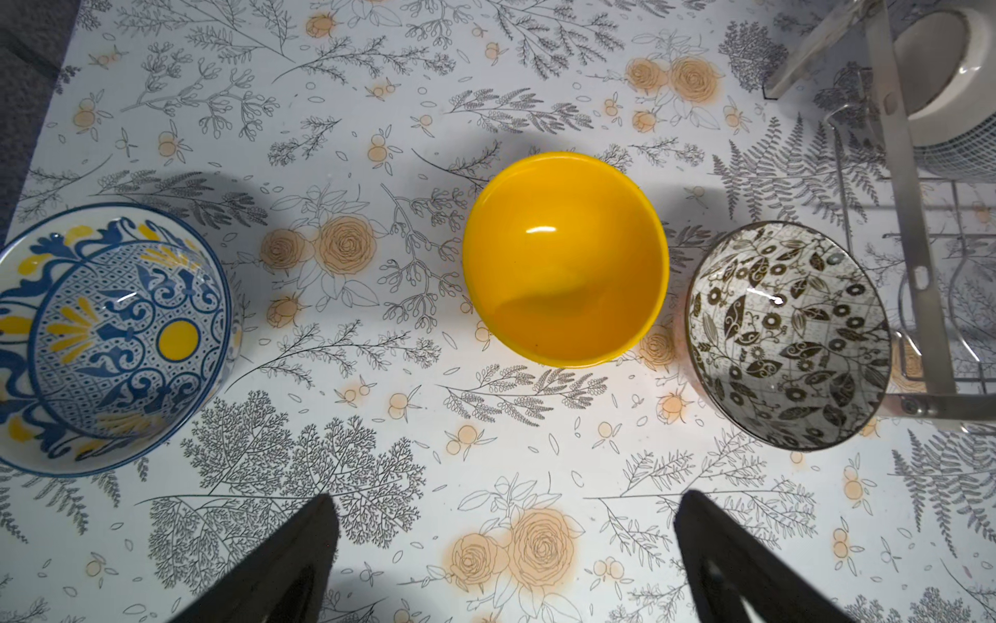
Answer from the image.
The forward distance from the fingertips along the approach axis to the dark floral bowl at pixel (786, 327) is 14.1 centimetres.
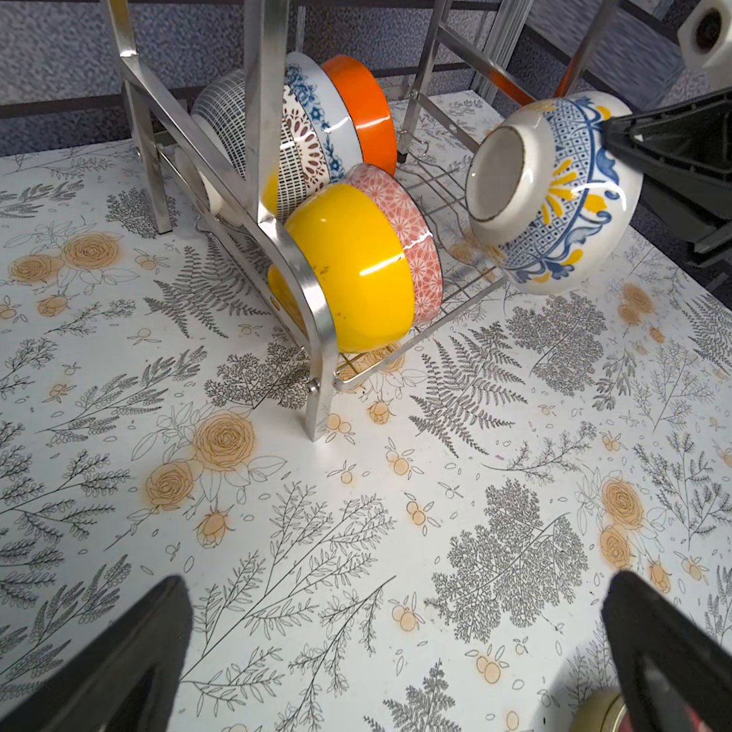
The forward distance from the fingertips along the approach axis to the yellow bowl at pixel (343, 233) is 19.2 centimetres.
